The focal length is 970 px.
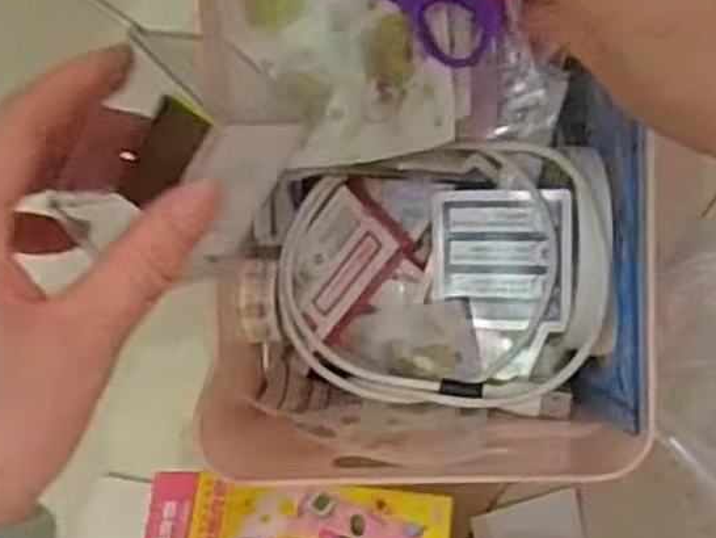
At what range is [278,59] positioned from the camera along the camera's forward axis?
39.7 cm

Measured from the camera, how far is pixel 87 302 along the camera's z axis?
263mm

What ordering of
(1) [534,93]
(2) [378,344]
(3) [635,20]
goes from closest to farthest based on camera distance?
(3) [635,20] → (1) [534,93] → (2) [378,344]

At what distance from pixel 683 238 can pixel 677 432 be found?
8.6 centimetres

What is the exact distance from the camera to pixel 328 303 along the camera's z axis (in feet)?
1.36

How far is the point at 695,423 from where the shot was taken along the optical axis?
41.5 cm

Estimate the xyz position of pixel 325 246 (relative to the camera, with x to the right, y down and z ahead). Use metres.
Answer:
(-0.013, -0.009, 0.412)

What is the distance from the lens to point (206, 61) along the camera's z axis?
0.38 m

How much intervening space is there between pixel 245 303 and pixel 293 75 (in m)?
0.10

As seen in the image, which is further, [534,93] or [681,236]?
[681,236]

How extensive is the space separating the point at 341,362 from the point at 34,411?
0.595 feet

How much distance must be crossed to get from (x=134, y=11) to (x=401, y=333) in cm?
19.0

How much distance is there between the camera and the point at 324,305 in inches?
16.36

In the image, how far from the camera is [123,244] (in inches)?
10.52

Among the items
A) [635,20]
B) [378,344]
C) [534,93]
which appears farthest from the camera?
[378,344]

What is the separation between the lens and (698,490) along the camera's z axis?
41.5cm

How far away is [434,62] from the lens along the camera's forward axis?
1.189 feet

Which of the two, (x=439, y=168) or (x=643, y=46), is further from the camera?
(x=439, y=168)

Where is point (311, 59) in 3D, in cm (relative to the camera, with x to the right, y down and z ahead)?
(-1.9, -8.4, 39.7)

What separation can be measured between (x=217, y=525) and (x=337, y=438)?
63 mm

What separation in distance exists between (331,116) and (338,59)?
23 mm

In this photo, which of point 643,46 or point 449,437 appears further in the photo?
point 449,437

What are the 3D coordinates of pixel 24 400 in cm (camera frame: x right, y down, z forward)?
(-8.6, 3.4, 25.3)
